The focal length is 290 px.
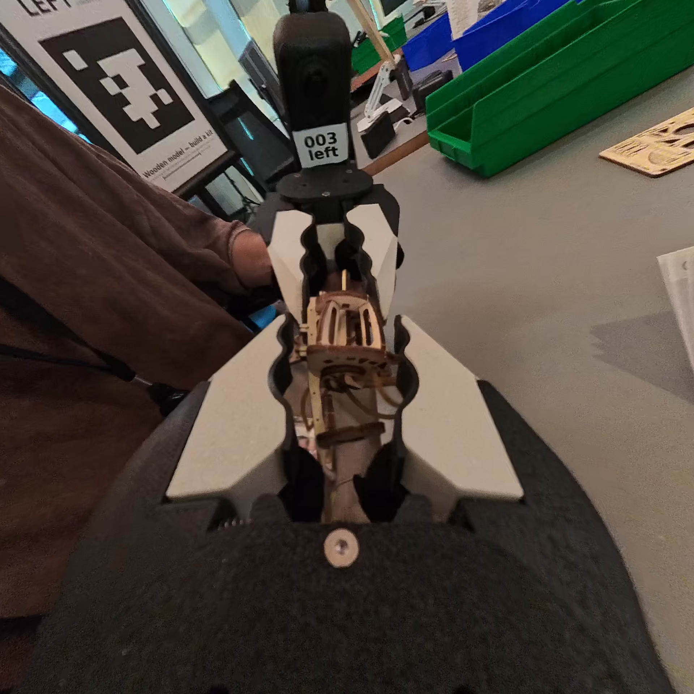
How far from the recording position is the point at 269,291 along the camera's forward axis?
429mm

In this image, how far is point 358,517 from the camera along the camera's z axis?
0.733 feet

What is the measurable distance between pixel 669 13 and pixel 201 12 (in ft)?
18.205

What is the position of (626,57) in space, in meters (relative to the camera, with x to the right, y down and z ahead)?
(0.337, -0.349, 0.351)

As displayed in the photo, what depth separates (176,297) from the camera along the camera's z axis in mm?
325

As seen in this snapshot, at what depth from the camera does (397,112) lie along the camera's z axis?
967 millimetres

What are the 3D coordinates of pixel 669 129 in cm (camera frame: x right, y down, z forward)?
(34.4, -23.3, 31.1)

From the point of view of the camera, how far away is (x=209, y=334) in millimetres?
345

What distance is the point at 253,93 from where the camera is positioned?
404.2 cm

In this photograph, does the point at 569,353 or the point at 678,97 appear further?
the point at 678,97

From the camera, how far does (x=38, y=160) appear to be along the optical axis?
0.785ft

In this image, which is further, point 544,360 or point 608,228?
point 608,228

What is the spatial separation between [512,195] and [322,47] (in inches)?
12.56

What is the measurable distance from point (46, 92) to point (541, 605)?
0.701m

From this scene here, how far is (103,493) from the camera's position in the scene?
21.0 cm

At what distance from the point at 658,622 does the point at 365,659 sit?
176mm

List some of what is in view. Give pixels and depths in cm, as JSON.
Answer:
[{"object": "punched wooden sheet", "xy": [655, 148], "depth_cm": 30.4}]

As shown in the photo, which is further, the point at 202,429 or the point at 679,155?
the point at 679,155
